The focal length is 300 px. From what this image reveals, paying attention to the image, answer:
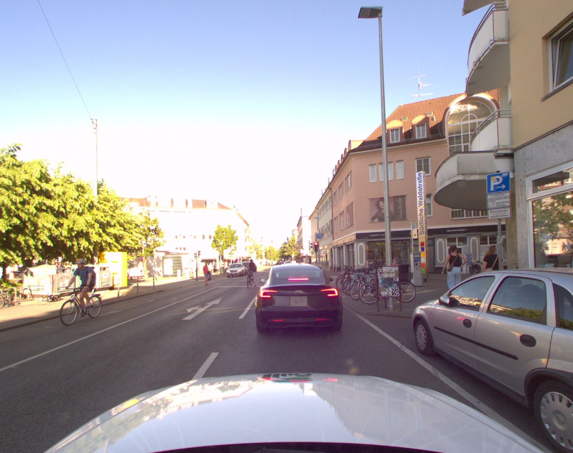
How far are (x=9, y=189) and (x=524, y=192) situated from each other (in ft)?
63.4

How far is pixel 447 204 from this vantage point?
13.2 m

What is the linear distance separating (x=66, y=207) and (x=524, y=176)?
65.2 feet

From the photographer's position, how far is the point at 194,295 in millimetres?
14759

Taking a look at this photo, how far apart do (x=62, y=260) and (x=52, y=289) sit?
176 inches

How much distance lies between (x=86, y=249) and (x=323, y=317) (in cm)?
1715

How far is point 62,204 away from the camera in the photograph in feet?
51.4

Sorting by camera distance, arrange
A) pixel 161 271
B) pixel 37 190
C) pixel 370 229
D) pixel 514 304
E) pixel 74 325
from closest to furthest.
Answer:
1. pixel 514 304
2. pixel 74 325
3. pixel 37 190
4. pixel 370 229
5. pixel 161 271

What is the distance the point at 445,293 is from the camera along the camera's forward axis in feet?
13.7

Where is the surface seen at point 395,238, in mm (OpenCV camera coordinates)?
(9477, 1155, 26308)

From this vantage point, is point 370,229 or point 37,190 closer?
point 37,190

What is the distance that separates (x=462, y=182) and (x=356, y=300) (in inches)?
197

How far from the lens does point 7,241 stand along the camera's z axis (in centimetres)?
1377

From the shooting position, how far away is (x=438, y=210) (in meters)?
25.4

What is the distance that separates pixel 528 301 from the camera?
9.27ft

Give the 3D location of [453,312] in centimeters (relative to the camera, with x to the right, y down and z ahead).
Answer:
(212, 108, 374)

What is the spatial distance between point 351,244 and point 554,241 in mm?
21977

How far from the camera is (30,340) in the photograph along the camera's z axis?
252 inches

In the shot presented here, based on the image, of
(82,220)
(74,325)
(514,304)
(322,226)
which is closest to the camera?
(514,304)

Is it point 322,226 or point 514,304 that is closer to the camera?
point 514,304

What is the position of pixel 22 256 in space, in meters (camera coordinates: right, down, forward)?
(-13.15, 1.52, 14.74)

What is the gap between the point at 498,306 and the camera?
3.13 metres

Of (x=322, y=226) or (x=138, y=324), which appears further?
(x=322, y=226)
